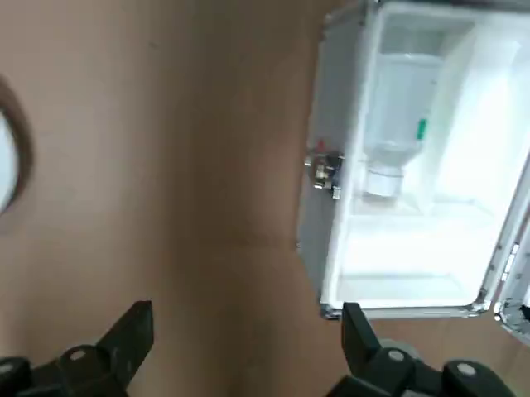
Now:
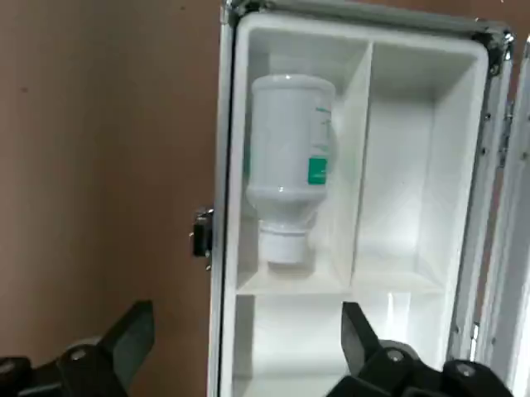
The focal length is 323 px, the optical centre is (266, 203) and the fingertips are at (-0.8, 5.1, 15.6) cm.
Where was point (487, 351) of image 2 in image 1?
[521, 262]
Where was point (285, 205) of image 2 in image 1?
[393, 155]
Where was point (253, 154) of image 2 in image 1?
[373, 114]
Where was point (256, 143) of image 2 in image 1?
[376, 105]
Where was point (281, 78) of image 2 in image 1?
[403, 56]
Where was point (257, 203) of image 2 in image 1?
[369, 152]
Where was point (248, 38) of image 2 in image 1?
[384, 22]
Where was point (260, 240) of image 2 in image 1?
[368, 178]
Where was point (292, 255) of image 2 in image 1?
[392, 191]
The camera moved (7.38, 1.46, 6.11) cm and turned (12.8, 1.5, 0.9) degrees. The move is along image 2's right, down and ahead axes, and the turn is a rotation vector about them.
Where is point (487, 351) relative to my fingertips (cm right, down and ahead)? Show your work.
Same point in image 1: (521, 262)
Lens distortion: small
With the camera's turn undone = (521, 262) rotated by (-12.8, -1.5, -0.9) degrees = (526, 335)
Shift in x = 526 - 487 = 39 px
Pixels from centre = 526 - 266 = 260 px
Depth = (focal length * move right - pixels from centre * move ahead) / shift = (323 * 7.38 - 260 * 6.11) / 39 = (2383.74 - 1588.6) / 39 = 795.14 / 39 = 20.4 cm
Right of the camera: about 14.2 cm
Down from the camera: about 9.5 cm
Offset = (right, down, depth) - fingertips = (14.2, 9.5, 20.4) - (-0.8, 5.1, 15.6) = (15.0, 4.4, 4.8) cm
Between the fingers? no
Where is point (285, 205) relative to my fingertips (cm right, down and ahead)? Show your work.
Same point in image 1: (393, 155)
Lens distortion: small
With the camera's turn undone = (393, 155) rotated by (-12.8, -1.5, -0.9) degrees = (382, 226)
Shift in x = 382 - 285 = 97 px
Pixels from centre = 382 - 266 = 116 px
Depth = (focal length * move right - pixels from centre * move ahead) / shift = (323 * 7.38 - 116 * 6.11) / 97 = (2383.74 - 708.76) / 97 = 1674.98 / 97 = 17.3 cm
Right of the camera = (x - centre x) * depth / focal length = (285 - 266) * 17.3 / 323 = 1.0 cm
Down from the camera = (y - centre y) * depth / focal length = (205 - 203) * 17.3 / 323 = 0.1 cm
Offset = (right, down, depth) - fingertips = (1.0, 0.1, 17.3) - (-0.8, 5.1, 15.6) = (1.8, -5.0, 1.7) cm
Between the fingers? no
